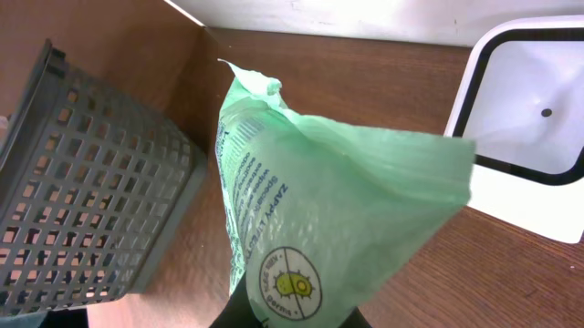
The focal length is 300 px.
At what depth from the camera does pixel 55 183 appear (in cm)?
40.1

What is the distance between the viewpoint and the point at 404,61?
333 mm

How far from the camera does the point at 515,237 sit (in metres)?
0.221

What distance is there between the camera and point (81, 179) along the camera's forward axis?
0.424 metres

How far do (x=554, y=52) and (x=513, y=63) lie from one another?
19 mm

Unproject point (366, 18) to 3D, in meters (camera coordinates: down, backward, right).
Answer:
(-0.177, -0.361, 0.094)

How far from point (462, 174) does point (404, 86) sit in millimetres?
289

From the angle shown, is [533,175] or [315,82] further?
[315,82]

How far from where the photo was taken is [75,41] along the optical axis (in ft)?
2.105

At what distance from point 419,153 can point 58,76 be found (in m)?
0.459

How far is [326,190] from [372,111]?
295 mm

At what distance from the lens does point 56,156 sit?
389 millimetres

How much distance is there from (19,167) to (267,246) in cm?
44.4

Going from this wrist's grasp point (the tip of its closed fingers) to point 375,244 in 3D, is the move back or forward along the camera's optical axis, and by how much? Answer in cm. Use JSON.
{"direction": "back", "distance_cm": 3.2}

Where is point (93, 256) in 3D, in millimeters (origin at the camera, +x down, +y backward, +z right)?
(155, -486, -324)

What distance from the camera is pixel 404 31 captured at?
342mm

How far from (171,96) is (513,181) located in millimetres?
783

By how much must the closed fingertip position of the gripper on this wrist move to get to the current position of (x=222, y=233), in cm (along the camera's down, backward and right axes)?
(7.6, -36.8, -10.5)

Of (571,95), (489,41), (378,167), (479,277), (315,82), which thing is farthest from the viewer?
(315,82)

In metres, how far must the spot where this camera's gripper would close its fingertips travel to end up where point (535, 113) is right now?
0.176

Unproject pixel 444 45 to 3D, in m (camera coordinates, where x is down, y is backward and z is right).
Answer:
(-0.123, -0.307, 0.162)

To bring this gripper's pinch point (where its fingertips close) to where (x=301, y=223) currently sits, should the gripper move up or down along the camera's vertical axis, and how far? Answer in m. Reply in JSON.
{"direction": "up", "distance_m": 0.021}

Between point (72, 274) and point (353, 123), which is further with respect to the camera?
point (72, 274)

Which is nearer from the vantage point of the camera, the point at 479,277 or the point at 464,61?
the point at 479,277

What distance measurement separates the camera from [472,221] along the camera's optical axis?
0.796 ft

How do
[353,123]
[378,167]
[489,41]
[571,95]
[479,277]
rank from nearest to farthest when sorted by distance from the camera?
1. [378,167]
2. [571,95]
3. [489,41]
4. [479,277]
5. [353,123]

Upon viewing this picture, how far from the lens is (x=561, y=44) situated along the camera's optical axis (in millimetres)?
164
